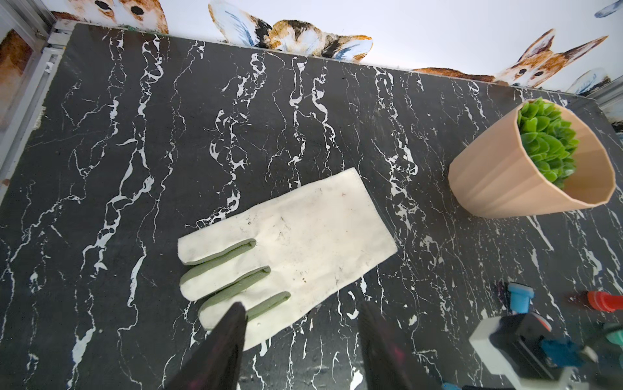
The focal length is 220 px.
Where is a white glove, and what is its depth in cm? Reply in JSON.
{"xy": [295, 248], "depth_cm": 27.1}
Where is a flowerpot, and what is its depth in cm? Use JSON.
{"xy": [498, 184], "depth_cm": 27.9}
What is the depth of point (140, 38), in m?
0.340
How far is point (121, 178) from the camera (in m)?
0.267
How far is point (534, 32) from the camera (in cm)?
41.5
